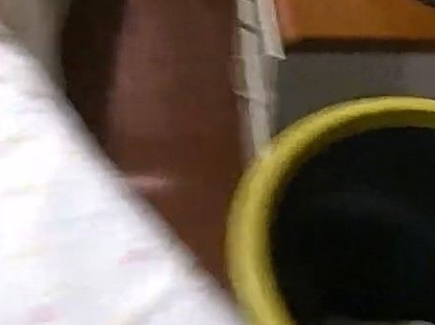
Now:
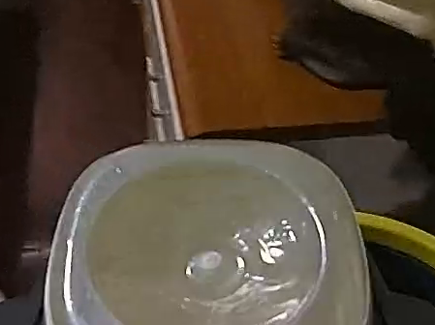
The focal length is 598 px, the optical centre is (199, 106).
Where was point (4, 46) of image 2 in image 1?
out of view
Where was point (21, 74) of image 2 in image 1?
out of view
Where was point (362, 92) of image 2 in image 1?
out of view
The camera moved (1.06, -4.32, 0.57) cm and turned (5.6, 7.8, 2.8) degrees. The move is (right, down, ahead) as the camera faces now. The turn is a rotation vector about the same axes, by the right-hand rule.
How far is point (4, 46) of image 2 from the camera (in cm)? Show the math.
Same point in image 1: out of view, so can't triangulate
Depth ≈ 200.7 cm
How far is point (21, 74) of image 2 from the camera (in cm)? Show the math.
Same point in image 1: out of view, so can't triangulate
Depth ≈ 187.3 cm
